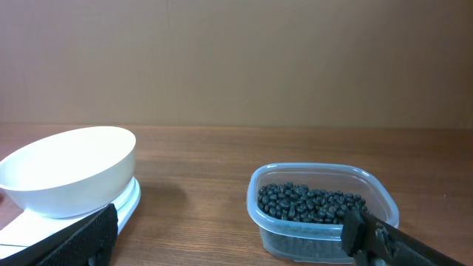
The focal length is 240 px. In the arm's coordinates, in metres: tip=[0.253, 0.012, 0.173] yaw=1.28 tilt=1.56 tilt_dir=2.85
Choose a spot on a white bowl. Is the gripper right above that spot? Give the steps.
White bowl: pixel (66, 174)
Where the gripper would land: below the picture
Error right in the picture ≈ -0.268 m
Error up in the picture ≈ 0.237 m
Picture right, in the arm's axes = (cos(yaw), sin(yaw)) = (cos(1.28), sin(1.28)) = (0.287, 0.958)
Picture up, in the arm's axes = (-sin(yaw), cos(yaw)) = (-0.958, 0.287)
Move = error right × picture right + error up × picture up = -0.268 × (0.287, 0.958) + 0.237 × (-0.958, 0.287) = (-0.304, -0.189) m
New position = tip + move = (0.253, 0.012) + (-0.304, -0.189) = (-0.051, -0.177) m
Distance to move = √((-0.304)² + (-0.189)²) = 0.358 m
Lined up (within 0.02 m)? 0.358 ≥ 0.02, so no
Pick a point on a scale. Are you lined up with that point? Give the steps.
Scale: pixel (32, 227)
Where the gripper would land: below the picture
Error right in the picture ≈ -0.273 m
Error up in the picture ≈ 0.157 m
Picture right, in the arm's axes = (cos(yaw), sin(yaw)) = (cos(1.28), sin(1.28)) = (0.287, 0.958)
Picture up, in the arm's axes = (-sin(yaw), cos(yaw)) = (-0.958, 0.287)
Move = error right × picture right + error up × picture up = -0.273 × (0.287, 0.958) + 0.157 × (-0.958, 0.287) = (-0.229, -0.216) m
New position = tip + move = (0.253, 0.012) + (-0.229, -0.216) = (0.024, -0.204) m
Distance to move = √((-0.229)² + (-0.216)²) = 0.315 m
Lined up (within 0.02 m)? 0.315 ≥ 0.02, so no
